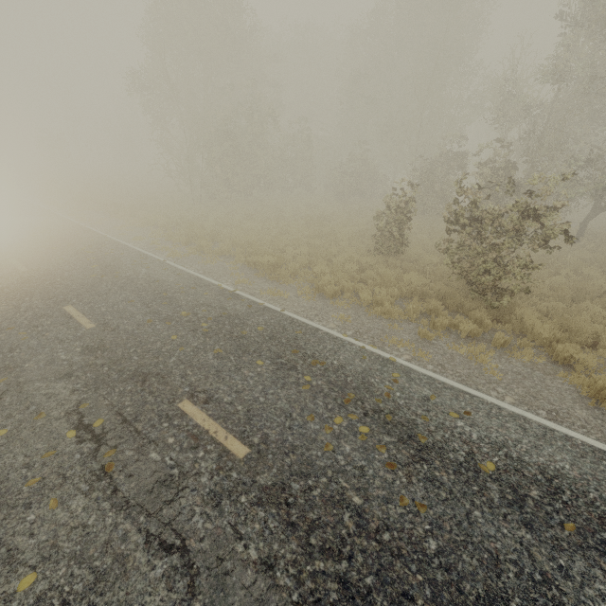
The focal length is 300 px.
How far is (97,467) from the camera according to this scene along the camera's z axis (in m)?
3.94

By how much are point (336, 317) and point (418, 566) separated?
219 inches

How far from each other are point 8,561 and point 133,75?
94.7 feet

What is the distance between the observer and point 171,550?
317 centimetres

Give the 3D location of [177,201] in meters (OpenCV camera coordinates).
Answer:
(-8.80, -7.14, 21.25)

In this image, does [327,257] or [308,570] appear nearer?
[308,570]

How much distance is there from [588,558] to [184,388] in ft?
18.5

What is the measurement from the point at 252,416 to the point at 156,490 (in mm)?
1540

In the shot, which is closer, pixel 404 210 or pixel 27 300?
pixel 27 300

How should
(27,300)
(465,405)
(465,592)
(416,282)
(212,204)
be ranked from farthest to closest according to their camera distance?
(212,204), (416,282), (27,300), (465,405), (465,592)

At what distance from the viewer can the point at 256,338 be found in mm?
6770

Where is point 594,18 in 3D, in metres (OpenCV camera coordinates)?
(11.54, -11.28, 12.01)

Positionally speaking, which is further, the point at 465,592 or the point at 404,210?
the point at 404,210

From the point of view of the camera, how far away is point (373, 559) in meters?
3.16

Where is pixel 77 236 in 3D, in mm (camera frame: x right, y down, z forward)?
(-9846, -2911, 13211)

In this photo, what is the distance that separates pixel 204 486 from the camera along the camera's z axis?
12.4ft

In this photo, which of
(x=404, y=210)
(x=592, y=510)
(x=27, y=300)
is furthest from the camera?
(x=404, y=210)

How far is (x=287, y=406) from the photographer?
16.4ft

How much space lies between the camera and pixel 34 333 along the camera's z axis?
650 cm

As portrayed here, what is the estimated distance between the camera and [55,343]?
6.23m

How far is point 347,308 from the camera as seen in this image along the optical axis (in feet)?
28.8

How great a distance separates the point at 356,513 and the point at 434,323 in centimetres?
548

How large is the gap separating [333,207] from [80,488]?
20.8 meters
